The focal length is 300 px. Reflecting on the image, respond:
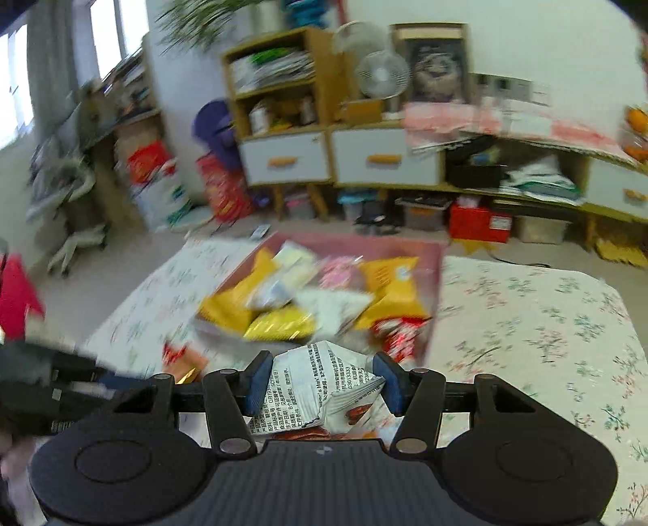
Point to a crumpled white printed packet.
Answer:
(315,384)

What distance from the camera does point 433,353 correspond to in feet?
0.933

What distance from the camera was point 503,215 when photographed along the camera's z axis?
902 millimetres

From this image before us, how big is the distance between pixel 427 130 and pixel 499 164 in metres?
0.266

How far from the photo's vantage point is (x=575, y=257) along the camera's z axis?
32.52 inches

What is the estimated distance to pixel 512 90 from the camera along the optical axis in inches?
31.45

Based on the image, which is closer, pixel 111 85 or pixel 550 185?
pixel 550 185

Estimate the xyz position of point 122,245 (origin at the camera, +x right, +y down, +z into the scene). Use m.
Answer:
(-1.274, -0.255, 1.569)

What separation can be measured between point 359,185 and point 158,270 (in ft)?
2.553

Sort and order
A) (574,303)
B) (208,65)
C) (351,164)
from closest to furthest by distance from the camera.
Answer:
(574,303), (351,164), (208,65)

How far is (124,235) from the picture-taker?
1702 millimetres

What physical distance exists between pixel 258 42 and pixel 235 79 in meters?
0.201

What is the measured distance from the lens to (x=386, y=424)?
0.759 feet

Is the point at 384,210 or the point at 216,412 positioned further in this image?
the point at 384,210

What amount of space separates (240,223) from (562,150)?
4.650ft

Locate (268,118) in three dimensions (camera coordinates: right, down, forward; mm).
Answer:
(-229, -674, 1063)

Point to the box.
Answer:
(435, 259)

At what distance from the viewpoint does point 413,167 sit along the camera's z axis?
938 mm

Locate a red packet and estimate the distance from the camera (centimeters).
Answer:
(399, 336), 26.2 centimeters

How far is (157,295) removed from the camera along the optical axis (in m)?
0.450
